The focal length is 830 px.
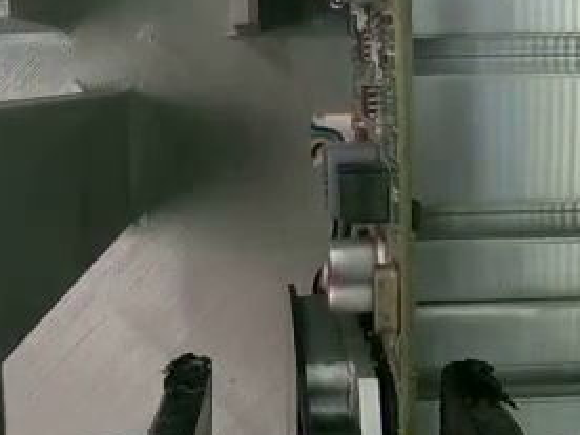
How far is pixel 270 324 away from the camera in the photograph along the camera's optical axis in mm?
197

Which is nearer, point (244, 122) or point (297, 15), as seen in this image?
point (297, 15)

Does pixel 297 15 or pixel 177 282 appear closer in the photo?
pixel 297 15

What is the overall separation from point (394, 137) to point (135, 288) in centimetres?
9.9

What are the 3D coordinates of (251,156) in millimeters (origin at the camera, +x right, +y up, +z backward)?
(-9, 14, -190)

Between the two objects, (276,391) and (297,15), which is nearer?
(297,15)

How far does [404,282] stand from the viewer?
0.374 feet

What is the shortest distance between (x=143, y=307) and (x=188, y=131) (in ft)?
0.139

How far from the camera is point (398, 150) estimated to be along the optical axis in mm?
112

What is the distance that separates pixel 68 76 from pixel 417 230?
0.291ft

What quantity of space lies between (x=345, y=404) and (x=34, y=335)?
0.328ft

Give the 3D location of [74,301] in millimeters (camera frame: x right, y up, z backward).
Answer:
(-50, -19, -195)

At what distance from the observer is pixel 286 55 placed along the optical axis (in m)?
0.186

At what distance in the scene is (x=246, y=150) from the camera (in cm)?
18.9

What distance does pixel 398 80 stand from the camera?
0.357 ft

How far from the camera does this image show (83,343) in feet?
0.644

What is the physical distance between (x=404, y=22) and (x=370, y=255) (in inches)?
1.33

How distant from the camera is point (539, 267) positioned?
0.659ft

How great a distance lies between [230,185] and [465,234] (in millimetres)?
57

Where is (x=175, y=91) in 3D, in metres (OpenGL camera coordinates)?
(-0.026, 0.029, -0.186)

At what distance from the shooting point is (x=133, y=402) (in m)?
0.199
